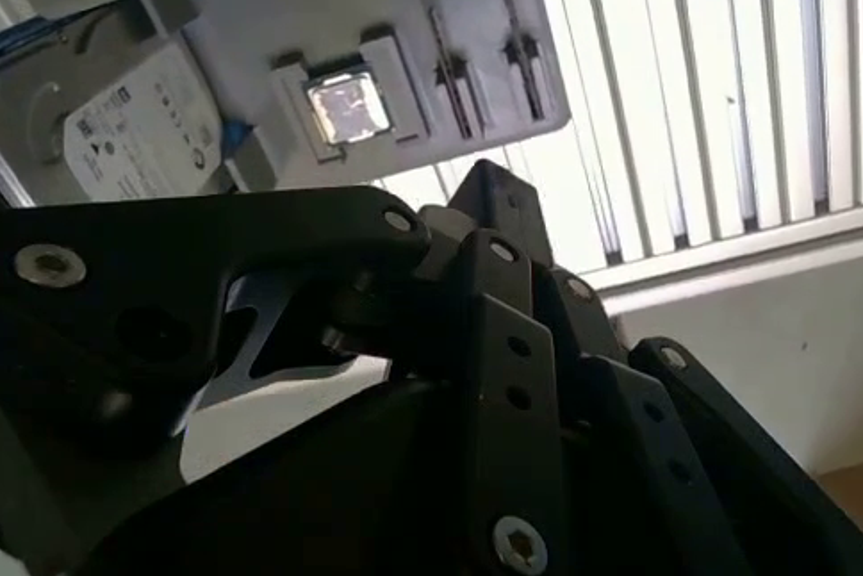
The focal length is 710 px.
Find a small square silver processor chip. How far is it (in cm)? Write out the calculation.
Position in the image: (350, 111)
Edges: (336, 75), (361, 140)
Span in pixels = √((361 − 336)² + (140 − 75)²) = 70 px
Physical span ≈ 3.4 cm
Distance from the camera = focal length × physical span / span in pixels = 710 × 3.4 / 70 = 34.5 cm
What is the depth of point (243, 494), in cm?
6.3
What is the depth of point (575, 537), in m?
0.069
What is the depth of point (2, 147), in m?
0.220
